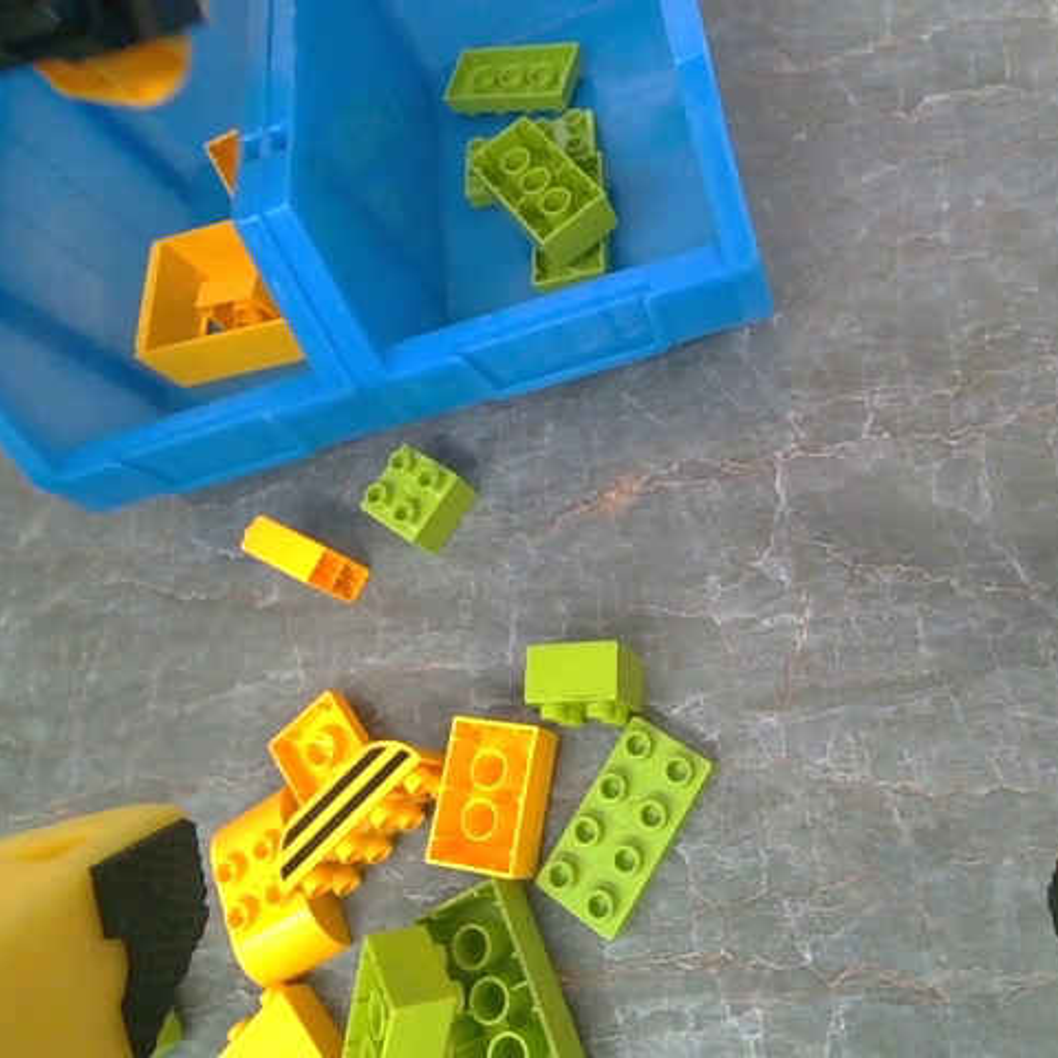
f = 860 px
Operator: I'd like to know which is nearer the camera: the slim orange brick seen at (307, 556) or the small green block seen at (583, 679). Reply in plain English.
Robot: Of the slim orange brick seen at (307, 556) and the small green block seen at (583, 679), nearest the camera position is the small green block.
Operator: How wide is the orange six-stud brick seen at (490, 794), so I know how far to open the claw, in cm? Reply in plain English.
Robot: The true width of the orange six-stud brick seen at (490, 794) is 3.7 centimetres.
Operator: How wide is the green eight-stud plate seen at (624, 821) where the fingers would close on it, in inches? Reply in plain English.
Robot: In reality, the green eight-stud plate seen at (624, 821) is 1.3 inches wide.
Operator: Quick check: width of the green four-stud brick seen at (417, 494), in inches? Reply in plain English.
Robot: A grasp on the green four-stud brick seen at (417, 494) requires a jaw opening of about 1.4 inches.
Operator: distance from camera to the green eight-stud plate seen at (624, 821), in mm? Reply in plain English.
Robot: From the viewpoint of this photo, the green eight-stud plate seen at (624, 821) is 279 millimetres away.
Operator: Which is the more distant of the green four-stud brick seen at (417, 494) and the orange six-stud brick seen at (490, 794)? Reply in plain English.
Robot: Looking at the green four-stud brick seen at (417, 494) and the orange six-stud brick seen at (490, 794), the one further back is the green four-stud brick.
